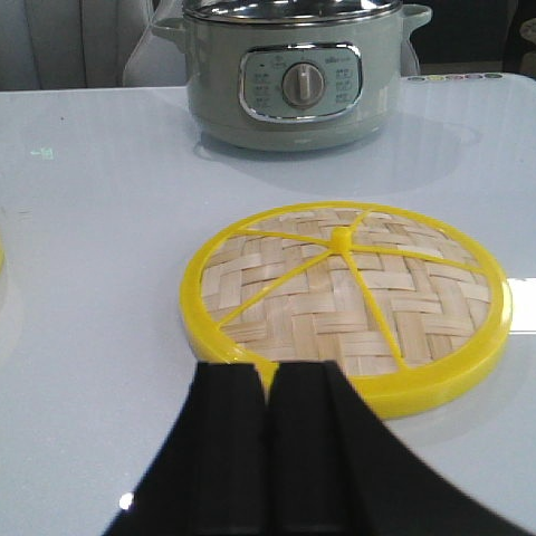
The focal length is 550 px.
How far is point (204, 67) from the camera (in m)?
0.58
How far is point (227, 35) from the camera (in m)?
0.54
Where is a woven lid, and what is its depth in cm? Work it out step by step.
Pixel: (377, 289)
Edges: (194, 258), (503, 344)
Size in pixels = √((503 − 194)² + (344 − 258)²) = 321 px
Real size ≈ 21.5 cm
Distance = focal length × real size ÷ size in pixels = 550 × 21.5 ÷ 321 = 36.8 cm
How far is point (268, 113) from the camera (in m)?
0.56
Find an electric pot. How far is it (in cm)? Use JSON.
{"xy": [290, 75], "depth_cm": 53.4}
